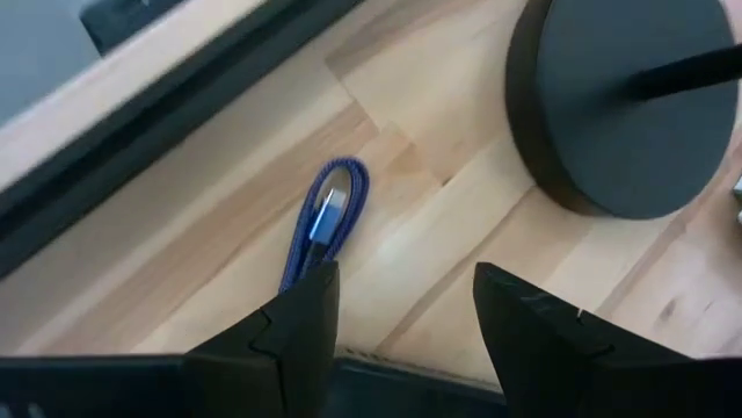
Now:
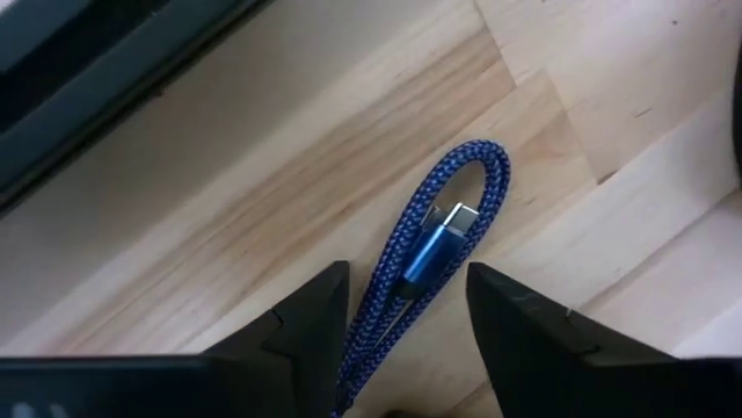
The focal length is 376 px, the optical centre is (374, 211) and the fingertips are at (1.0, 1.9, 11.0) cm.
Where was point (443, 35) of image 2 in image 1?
[332, 106]
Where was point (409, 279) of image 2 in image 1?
[313, 239]
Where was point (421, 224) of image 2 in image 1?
[315, 206]
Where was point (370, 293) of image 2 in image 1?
[290, 254]
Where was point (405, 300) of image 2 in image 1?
[314, 255]
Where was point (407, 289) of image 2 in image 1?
[313, 246]
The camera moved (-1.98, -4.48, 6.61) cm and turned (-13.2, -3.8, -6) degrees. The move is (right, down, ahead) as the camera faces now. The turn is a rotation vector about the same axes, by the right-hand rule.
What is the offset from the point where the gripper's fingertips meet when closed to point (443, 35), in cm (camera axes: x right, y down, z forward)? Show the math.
In image 1: (332, 106)
Lens distortion: small
Without the rotation = (332, 106) rotated by (13.2, 3.8, 6) degrees = (371, 2)
Parallax in x = 371 - 443 = -72 px
Pixels from centre = 371 - 374 = -3 px
Depth = (focal length · move right - pixels from centre · move ahead) / parallax = (376 · (-1.98) - (-3) · 6.61) / (-72) = (-744.48 - (-19.83)) / (-72) = -724.65 / (-72) = 10.1 cm
Right of the camera = (x - centre x) · depth / focal length = (443 - 374) · 10.1 / 376 = 1.9 cm
Down from the camera = (y - centre y) · depth / focal length = (35 - 211) · 10.1 / 376 = -4.7 cm
Offset = (right, down, depth) - fingertips = (1.9, -4.7, 10.1) - (1.0, 1.9, 11.0) = (0.9, -6.6, -0.9) cm
If I closed now, would that point be between the fingertips? no
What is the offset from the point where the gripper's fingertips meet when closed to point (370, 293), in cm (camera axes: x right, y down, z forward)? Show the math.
In image 1: (290, 254)
Lens distortion: small
Without the rotation = (290, 254) rotated by (13.2, 3.8, 6) degrees = (316, 159)
Parallax in y = 159 - 293 = -134 px
Pixels from centre = 159 - 211 = -52 px
Depth = (focal length · move down - pixels from centre · move ahead) / parallax = (376 · (-4.48) - (-52) · 6.61) / (-134) = (-1684.48 - (-343.72)) / (-134) = -1340.76 / (-134) = 10.0 cm
Right of the camera = (x - centre x) · depth / focal length = (370 - 374) · 10.0 / 376 = -0.1 cm
Down from the camera = (y - centre y) · depth / focal length = (293 - 211) · 10.0 / 376 = 2.2 cm
Offset = (right, down, depth) - fingertips = (-0.1, 2.2, 10.0) - (1.0, 1.9, 11.0) = (-1.1, 0.3, -1.0) cm
If I closed now, would that point be between the fingertips? yes
